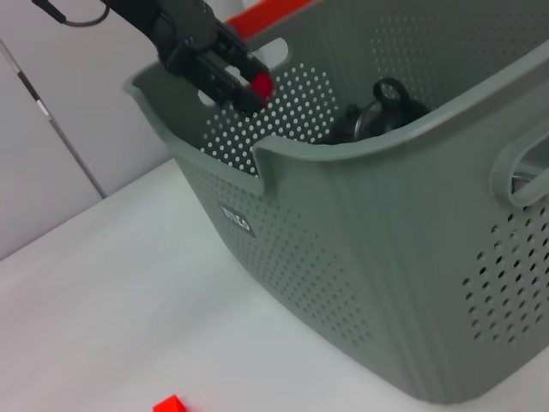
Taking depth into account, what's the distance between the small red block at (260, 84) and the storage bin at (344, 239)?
24 cm

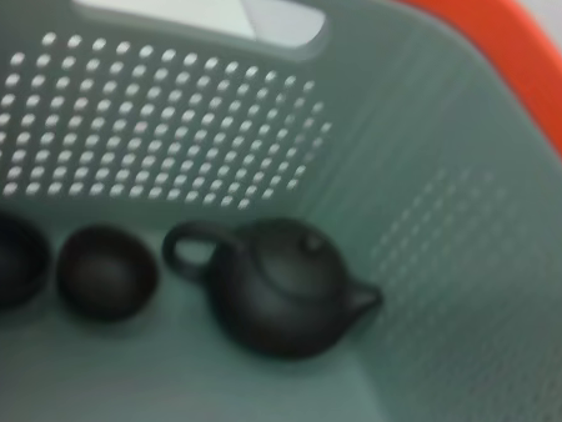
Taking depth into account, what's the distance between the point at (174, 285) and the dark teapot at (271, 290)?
6 cm

